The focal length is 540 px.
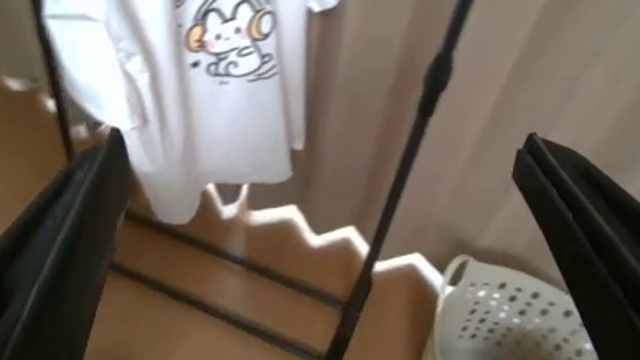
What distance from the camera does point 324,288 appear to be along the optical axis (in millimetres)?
1424

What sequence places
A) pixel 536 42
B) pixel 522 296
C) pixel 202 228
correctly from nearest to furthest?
pixel 536 42 < pixel 522 296 < pixel 202 228

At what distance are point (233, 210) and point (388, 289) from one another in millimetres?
494

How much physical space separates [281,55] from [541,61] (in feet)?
1.49

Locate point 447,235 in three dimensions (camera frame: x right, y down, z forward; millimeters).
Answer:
(316, 139, 1356)

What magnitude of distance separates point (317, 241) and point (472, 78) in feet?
2.29

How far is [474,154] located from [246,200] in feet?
2.19

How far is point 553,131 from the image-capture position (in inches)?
40.04

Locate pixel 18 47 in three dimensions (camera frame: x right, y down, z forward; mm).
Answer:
(-949, -418, 1594)

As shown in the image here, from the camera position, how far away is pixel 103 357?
3.938 feet

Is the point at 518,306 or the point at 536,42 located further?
the point at 518,306

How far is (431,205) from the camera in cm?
130.6

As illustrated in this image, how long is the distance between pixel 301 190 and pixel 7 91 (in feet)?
3.70

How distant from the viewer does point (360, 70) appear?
1.12 meters

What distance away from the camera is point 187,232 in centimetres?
147.4

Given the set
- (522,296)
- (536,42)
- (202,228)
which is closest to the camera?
(536,42)

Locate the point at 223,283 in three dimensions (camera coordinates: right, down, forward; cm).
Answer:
(-25.8, 27.2, 138.5)

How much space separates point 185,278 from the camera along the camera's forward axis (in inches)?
54.26

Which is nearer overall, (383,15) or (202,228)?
(383,15)

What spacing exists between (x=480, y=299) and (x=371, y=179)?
0.39 meters

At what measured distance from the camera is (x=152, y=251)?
1.42m

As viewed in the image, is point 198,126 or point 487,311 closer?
point 198,126

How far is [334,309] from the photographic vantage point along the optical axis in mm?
1382
